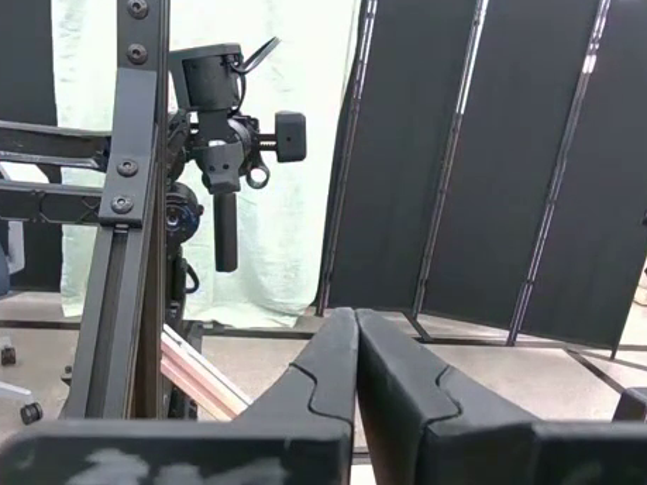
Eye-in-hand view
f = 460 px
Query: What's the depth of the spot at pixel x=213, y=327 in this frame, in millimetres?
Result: 2273 millimetres
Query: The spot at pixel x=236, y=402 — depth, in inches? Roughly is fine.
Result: 13 inches
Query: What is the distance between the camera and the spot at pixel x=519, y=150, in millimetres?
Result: 2353 millimetres
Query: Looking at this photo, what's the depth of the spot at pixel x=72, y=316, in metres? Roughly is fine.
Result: 2.25 metres
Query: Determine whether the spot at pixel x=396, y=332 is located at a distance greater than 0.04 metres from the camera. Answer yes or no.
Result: Yes
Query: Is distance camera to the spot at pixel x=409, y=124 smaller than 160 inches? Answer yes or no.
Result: Yes
